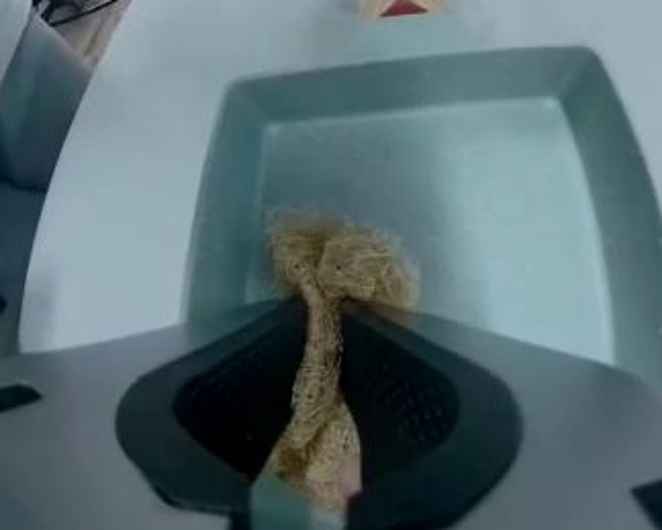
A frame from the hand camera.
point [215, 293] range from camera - 4.7 in
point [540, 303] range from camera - 4.3 in
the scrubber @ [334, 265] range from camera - 4.9 in
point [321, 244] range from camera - 5.0 in
